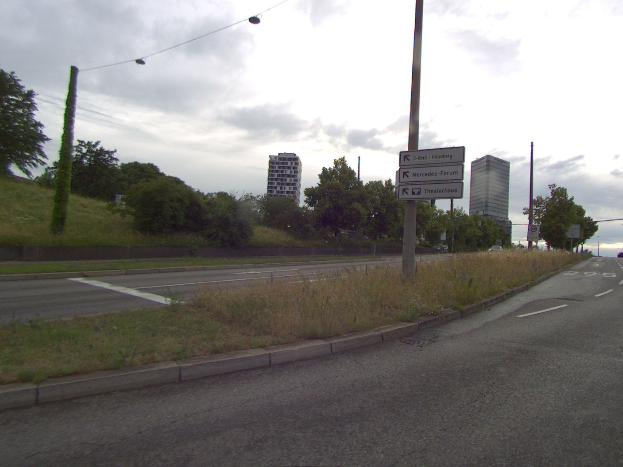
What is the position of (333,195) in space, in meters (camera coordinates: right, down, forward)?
(2.57, -4.30, 44.97)

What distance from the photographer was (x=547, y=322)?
7631 millimetres

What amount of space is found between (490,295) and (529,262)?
10.9m

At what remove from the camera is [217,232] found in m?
31.3

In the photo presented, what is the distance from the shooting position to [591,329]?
701 centimetres

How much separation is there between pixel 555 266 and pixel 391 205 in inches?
1245

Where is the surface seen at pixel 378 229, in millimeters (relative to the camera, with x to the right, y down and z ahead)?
(9731, -607, 55907)

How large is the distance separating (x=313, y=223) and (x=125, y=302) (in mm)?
39116

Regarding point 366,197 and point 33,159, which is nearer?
point 33,159

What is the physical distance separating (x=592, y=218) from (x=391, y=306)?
261 feet

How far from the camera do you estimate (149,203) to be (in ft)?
92.7

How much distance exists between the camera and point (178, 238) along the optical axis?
28.8m

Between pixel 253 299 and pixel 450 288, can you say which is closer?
pixel 253 299

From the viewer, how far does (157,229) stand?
2854 centimetres

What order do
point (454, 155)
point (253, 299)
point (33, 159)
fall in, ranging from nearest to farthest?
point (253, 299) < point (454, 155) < point (33, 159)

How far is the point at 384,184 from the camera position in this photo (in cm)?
5502

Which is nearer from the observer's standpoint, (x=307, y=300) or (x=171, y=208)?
(x=307, y=300)

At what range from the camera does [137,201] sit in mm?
27779

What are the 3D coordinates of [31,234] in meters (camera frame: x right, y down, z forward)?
(-16.18, 0.04, 21.99)

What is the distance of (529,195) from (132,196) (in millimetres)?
37502

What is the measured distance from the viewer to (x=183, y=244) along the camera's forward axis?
28287 millimetres

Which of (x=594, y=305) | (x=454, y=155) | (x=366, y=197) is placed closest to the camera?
(x=594, y=305)

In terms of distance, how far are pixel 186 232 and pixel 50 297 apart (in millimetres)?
22073
